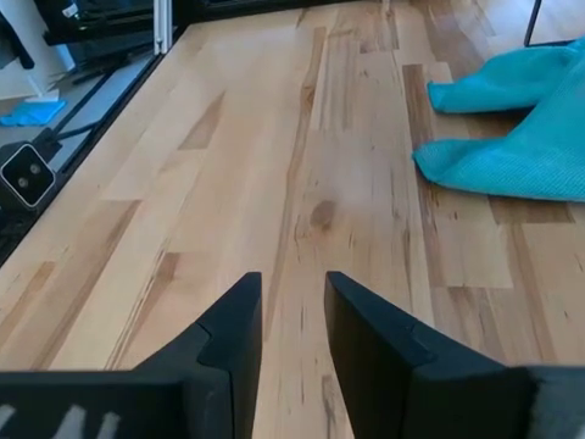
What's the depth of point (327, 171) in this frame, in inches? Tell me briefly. From the viewpoint of this photo, point (327, 171) is 12.6 inches away.
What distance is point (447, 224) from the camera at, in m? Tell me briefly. Point (447, 224) appears at a camera distance of 0.266 metres.
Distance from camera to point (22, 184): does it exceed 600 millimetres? Nope.
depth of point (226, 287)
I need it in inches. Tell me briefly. From the lens, point (226, 287) is about 10.0 inches away.
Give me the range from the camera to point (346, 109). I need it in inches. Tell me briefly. Point (346, 109) lies at roughly 15.1 inches from the camera.
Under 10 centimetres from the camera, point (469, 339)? Nope.
